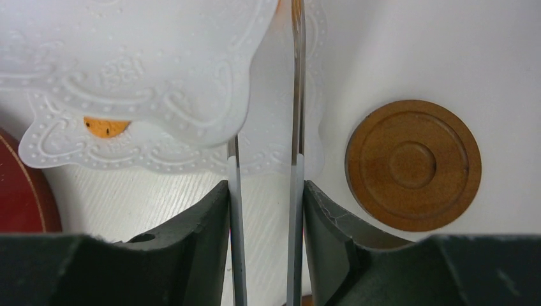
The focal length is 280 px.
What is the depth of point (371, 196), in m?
0.226
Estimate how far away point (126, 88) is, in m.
0.102
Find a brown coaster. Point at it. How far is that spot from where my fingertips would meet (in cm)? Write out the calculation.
Where the fingertips would meet: at (266, 185), depth ≈ 15.0 cm
Brown coaster: at (414, 156), depth ≈ 22.9 cm
Ahead = object depth − fingertip depth = 22.9 − 15.0 = 7.9 cm
Right of the fingertips ≈ 12.3 cm
Down from the fingertips ≈ -1.5 cm
Straight-line distance = √(ahead² + right² + down²) = √(7.9² + 12.3² + (-1.5)²) = 14.7 cm
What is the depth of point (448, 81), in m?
0.238
